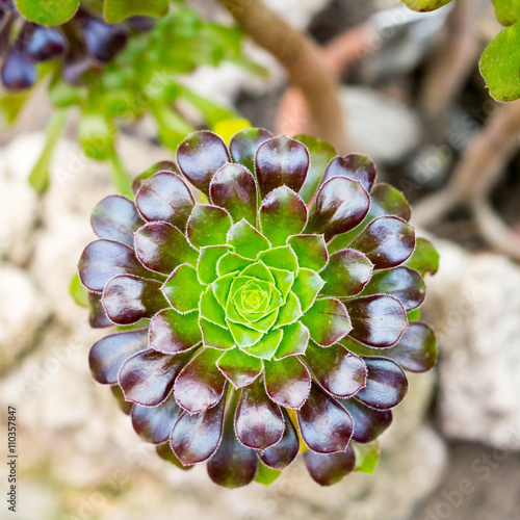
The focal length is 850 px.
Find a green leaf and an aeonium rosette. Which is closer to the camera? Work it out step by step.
Green leaf: pixel (47, 153), depth ≈ 55.3 cm
Aeonium rosette: pixel (260, 304), depth ≈ 35.4 cm
Depths: 35.4 < 55.3
Answer: aeonium rosette
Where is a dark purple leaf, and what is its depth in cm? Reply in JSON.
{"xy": [198, 434], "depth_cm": 36.2}
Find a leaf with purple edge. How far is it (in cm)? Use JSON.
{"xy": [258, 418], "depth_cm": 35.5}
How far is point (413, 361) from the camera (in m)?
0.390
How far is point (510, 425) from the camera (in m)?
0.592
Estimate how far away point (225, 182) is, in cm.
36.1
